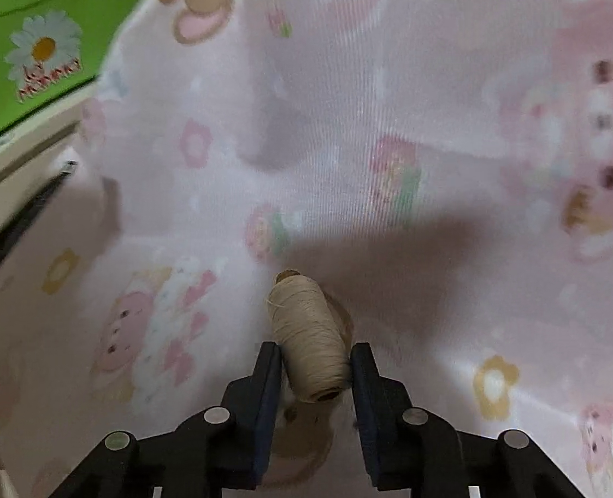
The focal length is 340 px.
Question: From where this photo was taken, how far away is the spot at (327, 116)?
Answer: About 12.6 cm.

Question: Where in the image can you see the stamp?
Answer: This image doesn't seem to have a stamp in it.

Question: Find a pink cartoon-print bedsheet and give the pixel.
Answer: (425, 89)

